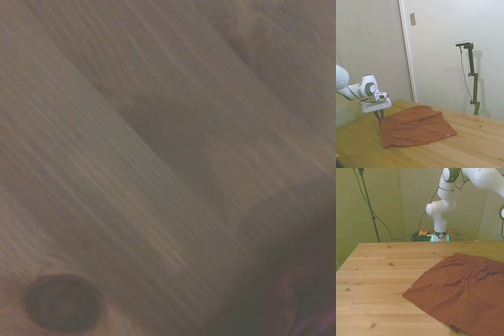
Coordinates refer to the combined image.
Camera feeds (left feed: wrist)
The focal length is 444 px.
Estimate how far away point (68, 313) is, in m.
0.15
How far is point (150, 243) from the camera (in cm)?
15.8
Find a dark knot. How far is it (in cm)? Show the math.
Pixel: (63, 302)
Endpoints: (23, 304), (102, 304)
Span in pixels = 102 - 23 = 79 px
Real span ≈ 2.6 cm
Depth = focal length × real span / span in pixels = 444 × 2.6 / 79 = 14.6 cm
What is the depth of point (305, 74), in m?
0.17
